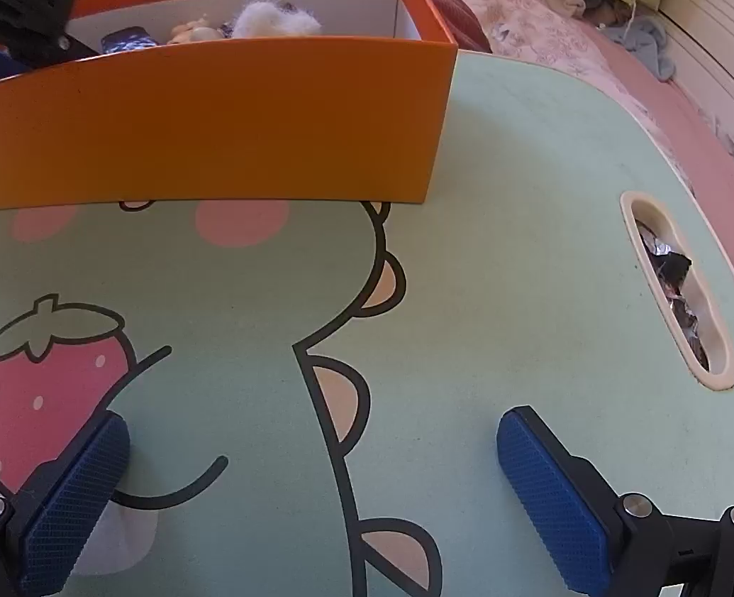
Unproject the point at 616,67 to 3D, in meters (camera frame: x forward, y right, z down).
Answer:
(0.647, 0.488, -0.424)

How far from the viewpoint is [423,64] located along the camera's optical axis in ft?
0.43

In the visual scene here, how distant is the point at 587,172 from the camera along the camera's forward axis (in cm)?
20.4

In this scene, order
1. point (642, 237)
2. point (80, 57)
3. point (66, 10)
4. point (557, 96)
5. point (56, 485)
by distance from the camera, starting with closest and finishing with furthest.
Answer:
point (56, 485) → point (66, 10) → point (80, 57) → point (642, 237) → point (557, 96)

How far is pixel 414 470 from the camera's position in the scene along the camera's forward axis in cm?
11.6

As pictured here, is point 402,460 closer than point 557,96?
Yes

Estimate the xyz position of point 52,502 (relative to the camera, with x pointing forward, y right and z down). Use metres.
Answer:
(0.061, -0.059, 0.040)

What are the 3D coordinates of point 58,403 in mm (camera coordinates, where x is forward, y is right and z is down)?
(112, -97, 35)

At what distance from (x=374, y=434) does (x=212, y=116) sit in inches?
4.62

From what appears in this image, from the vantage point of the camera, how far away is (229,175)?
0.16m

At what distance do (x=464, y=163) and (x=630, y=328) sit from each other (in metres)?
0.10

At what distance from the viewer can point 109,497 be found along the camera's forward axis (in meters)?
0.09

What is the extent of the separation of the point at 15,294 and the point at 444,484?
168mm

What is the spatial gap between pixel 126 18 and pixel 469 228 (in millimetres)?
235

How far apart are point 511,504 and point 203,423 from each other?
92mm

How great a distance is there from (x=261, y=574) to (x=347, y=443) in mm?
44

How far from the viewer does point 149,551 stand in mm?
93

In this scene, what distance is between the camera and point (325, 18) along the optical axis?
21.8 centimetres

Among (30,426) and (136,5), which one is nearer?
(30,426)

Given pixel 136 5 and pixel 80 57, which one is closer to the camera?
pixel 80 57

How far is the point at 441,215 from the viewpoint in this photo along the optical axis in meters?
0.17

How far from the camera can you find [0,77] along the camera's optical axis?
0.12 meters

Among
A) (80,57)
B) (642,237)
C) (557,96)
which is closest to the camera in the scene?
(80,57)
